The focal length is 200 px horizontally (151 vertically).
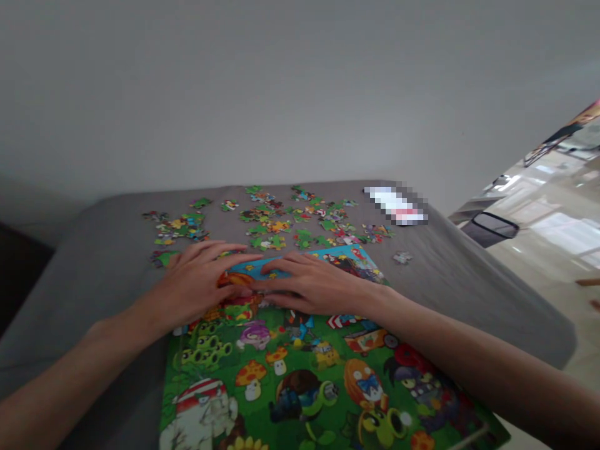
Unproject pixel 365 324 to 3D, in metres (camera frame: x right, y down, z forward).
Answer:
(0.084, 0.169, 0.255)

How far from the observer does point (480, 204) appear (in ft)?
3.735

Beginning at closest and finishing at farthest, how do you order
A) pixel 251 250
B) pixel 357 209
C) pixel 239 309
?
1. pixel 239 309
2. pixel 251 250
3. pixel 357 209

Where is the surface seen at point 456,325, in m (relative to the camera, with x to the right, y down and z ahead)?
(0.165, 0.142, 0.210)

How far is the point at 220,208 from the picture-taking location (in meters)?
0.385

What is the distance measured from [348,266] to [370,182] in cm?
36.0

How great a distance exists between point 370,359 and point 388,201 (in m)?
0.402

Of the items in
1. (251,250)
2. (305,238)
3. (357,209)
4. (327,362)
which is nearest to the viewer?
(327,362)

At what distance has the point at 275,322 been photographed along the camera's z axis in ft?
0.803

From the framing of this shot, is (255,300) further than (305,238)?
No

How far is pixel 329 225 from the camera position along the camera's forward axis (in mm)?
388

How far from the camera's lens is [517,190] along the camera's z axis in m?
3.858

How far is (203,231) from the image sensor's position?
1.105ft

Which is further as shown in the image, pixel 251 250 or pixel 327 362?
pixel 251 250

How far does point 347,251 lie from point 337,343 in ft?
0.567

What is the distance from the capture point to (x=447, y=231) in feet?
1.347

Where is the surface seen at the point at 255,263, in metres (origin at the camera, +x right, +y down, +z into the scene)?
(-0.068, 0.079, 0.308)

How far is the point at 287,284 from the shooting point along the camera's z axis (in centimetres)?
23.7

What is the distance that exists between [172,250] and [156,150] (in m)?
1.007

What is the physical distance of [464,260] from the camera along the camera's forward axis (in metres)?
0.353

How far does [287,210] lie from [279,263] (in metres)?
0.185

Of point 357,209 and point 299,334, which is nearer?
point 299,334

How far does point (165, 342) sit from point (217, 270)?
0.112m
